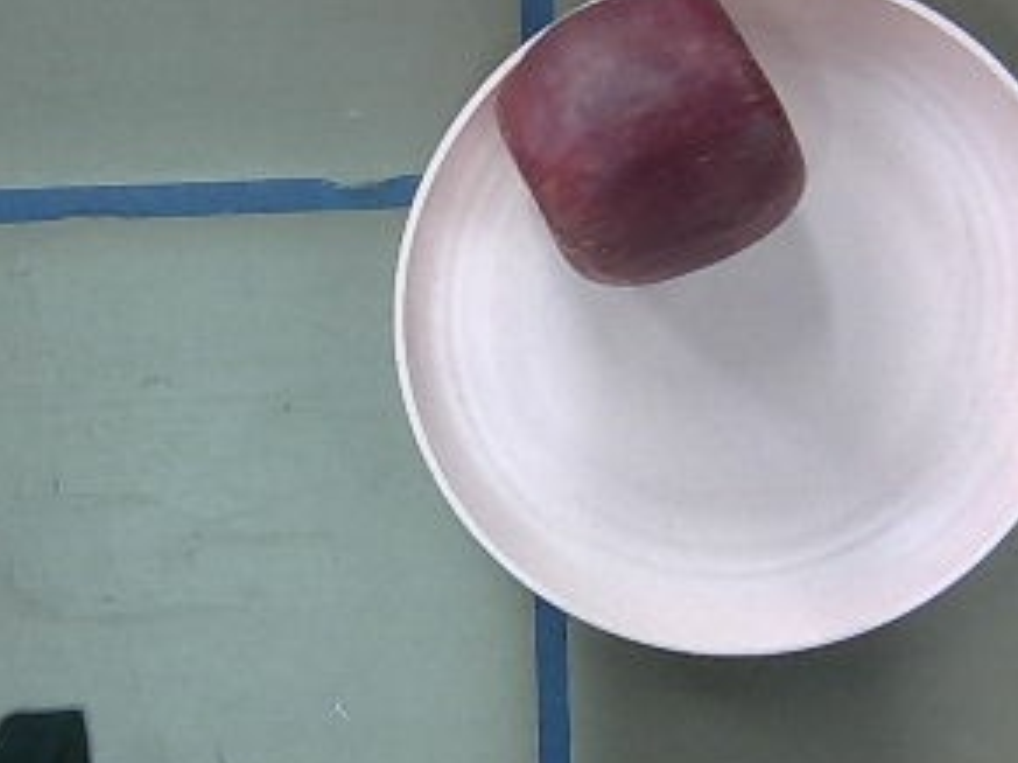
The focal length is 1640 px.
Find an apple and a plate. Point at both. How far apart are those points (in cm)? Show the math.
Apple: at (645, 131), depth ≈ 39.8 cm
Plate: at (785, 470), depth ≈ 48.6 cm
Difference across the image ≈ 10.2 cm
Depth difference = 48.6 - 39.8 = 8.8 cm
Total distance = √(difference across the image² + depth difference²) = √(10.2² + 8.8²) = 13.5 cm
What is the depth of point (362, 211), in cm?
48.4
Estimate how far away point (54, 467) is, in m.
0.499
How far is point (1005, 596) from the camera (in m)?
0.501
